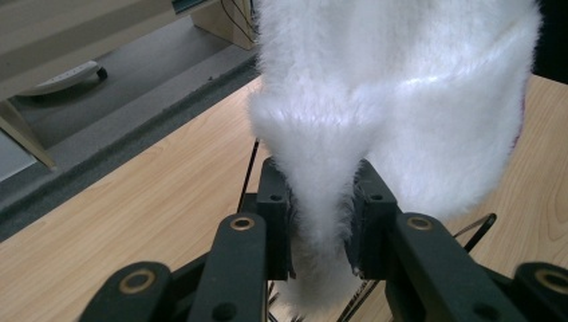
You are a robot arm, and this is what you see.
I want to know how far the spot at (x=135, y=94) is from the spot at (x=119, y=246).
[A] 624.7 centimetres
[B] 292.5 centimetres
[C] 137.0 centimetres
C

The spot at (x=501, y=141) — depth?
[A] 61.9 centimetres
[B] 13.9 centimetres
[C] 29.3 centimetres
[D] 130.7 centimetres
B

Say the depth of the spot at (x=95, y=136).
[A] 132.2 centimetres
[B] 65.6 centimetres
A

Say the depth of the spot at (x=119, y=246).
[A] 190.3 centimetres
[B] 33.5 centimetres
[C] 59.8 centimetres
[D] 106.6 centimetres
B

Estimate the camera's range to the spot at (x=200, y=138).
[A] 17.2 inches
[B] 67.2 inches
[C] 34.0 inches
A

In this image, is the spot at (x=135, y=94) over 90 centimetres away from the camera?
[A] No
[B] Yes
B

